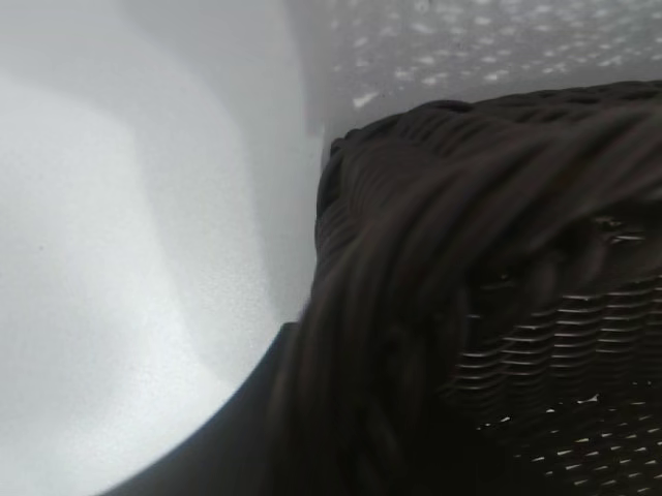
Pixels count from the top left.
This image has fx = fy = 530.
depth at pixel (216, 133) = 0.158 m
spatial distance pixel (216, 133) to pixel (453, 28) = 0.079 m
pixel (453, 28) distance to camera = 0.163 m
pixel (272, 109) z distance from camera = 0.159 m
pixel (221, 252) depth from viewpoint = 0.175 m
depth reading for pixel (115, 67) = 0.144 m
